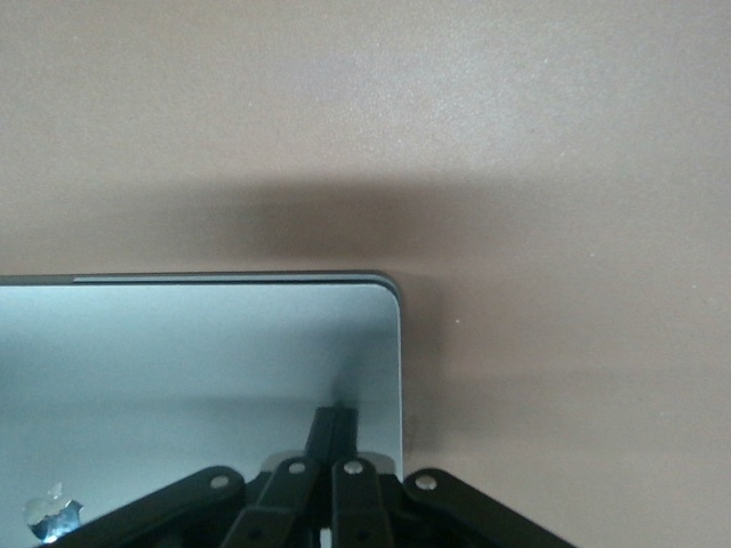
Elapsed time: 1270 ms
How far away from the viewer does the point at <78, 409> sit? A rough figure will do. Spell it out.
one hundred eighty-two millimetres

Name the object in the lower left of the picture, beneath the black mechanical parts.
It is a closed silver laptop with a shiny apple-shaped logo.

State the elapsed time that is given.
The elapsed time is 1270 ms.

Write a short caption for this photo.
Gripper above a closed laptop

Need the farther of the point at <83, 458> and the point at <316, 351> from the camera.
the point at <83, 458>

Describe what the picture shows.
A black gripper reaches over the corner of a silver laptop resting on a plain beige-brown surface.

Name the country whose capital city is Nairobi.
Nairobi is the capital of Kenya.

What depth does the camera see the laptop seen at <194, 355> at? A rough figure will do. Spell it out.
one hundred sixty-nine millimetres

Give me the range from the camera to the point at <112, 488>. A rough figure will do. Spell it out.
one hundred ninety-two millimetres

